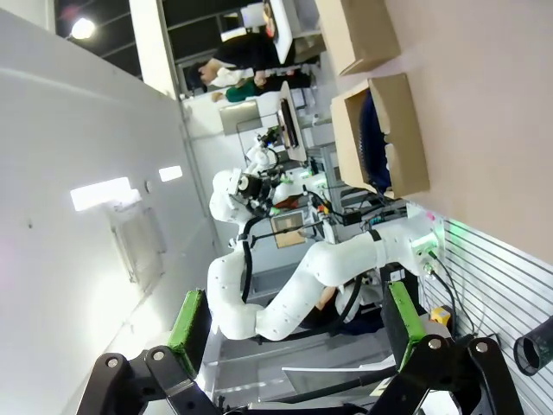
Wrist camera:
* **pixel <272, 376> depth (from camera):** 3.49 meters
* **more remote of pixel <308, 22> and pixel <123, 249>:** pixel <123, 249>
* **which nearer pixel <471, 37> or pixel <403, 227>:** pixel <471, 37>
